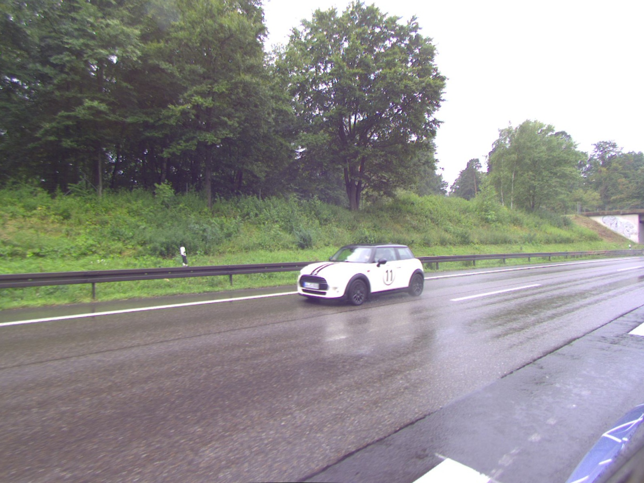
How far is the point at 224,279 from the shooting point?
12.8 metres

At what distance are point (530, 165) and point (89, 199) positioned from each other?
48742 mm

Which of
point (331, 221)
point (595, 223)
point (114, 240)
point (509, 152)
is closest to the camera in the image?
point (114, 240)

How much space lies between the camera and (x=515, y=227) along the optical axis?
38782 millimetres

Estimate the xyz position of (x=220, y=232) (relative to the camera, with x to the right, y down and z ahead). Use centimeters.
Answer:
(-425, -35, 1649)

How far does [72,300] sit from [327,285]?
628 centimetres

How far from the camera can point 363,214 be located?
28457 millimetres

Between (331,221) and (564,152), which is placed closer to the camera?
(331,221)

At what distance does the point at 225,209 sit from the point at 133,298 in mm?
10224

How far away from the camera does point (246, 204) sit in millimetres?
20552

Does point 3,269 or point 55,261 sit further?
point 55,261

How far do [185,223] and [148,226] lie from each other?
1447 millimetres

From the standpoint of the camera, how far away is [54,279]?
914 cm

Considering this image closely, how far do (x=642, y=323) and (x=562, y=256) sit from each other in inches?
1152

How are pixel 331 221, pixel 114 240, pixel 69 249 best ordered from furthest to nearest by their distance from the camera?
pixel 331 221 > pixel 114 240 > pixel 69 249

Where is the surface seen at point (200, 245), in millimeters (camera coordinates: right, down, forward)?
(-4603, 158, 14802)

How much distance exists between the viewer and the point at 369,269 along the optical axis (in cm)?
963

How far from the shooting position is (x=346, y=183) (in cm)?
2956

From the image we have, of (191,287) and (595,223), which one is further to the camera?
(595,223)

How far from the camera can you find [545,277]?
16679 millimetres

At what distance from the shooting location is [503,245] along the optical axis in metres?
31.5

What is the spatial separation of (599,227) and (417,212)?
1621 inches

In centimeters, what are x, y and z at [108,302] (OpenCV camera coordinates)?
(-524, 143, 949)
